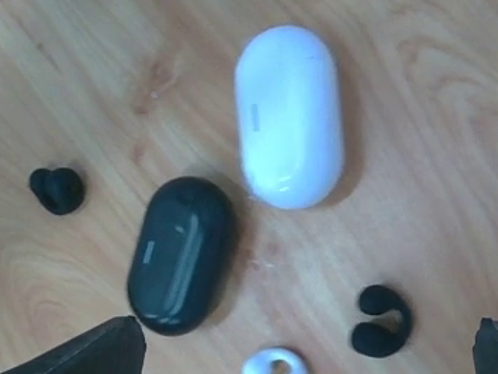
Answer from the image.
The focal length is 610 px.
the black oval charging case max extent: 6.5 centimeters
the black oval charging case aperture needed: 3.9 centimeters
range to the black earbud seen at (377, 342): 22.6 centimeters
